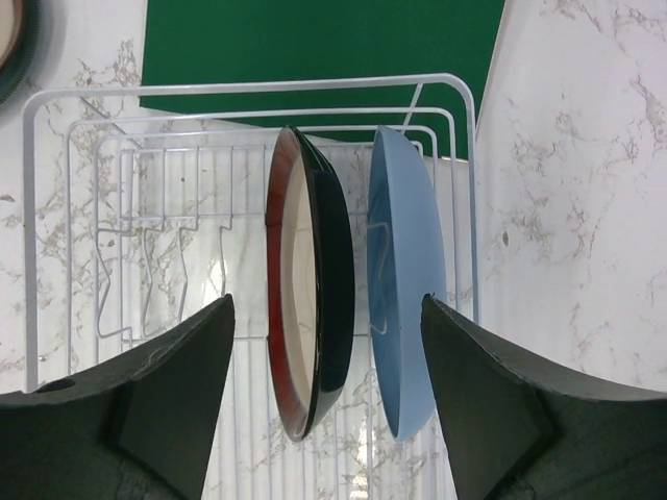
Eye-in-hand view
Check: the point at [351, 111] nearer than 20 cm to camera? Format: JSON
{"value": false}
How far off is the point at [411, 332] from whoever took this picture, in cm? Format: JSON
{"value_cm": 18.6}
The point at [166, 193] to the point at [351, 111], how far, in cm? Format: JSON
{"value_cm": 19.0}
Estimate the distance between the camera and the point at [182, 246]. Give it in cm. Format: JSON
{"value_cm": 38.6}
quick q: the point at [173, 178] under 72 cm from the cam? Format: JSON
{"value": true}
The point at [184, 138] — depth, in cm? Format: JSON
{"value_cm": 38.9}
